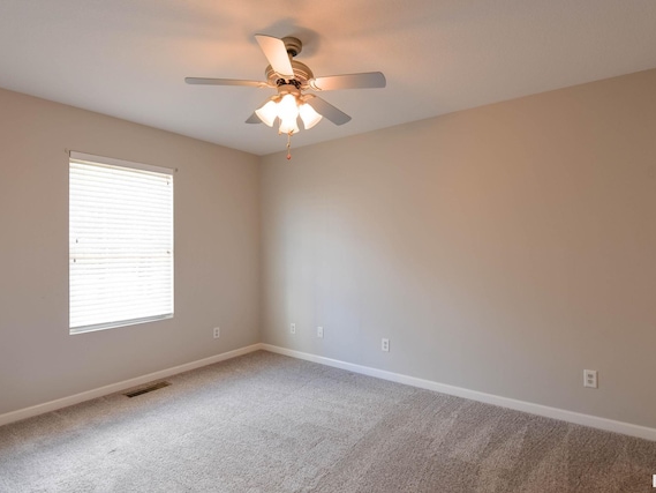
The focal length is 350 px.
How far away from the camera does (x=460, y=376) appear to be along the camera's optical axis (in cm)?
310

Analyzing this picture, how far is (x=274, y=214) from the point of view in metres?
4.50

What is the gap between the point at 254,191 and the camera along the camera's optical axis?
4592mm

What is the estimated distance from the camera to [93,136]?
3.17m

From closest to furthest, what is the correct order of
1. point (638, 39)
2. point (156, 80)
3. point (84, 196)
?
point (638, 39)
point (156, 80)
point (84, 196)

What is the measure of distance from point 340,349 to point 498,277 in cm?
183

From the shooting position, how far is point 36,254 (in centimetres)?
286

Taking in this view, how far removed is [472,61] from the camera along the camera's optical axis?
7.47 ft

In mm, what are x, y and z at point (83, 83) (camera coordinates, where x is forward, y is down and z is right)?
(2639, -1186, -1779)

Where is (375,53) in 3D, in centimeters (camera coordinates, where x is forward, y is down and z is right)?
(220, -120, 30)

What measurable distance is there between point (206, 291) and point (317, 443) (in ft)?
7.46

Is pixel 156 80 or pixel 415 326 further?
pixel 415 326

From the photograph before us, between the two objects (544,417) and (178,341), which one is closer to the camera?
(544,417)

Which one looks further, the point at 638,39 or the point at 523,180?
the point at 523,180

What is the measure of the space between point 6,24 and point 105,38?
47 cm

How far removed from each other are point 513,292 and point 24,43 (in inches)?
146

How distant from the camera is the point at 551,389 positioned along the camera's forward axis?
2.67 metres

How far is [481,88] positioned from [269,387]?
10.3 ft

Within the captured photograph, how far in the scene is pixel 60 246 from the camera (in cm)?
298

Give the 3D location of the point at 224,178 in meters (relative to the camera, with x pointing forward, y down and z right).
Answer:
(4.23, -0.80, -1.22)

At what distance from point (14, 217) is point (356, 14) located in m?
2.87

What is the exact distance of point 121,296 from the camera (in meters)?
3.39

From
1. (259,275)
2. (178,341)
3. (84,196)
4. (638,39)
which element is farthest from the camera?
(259,275)
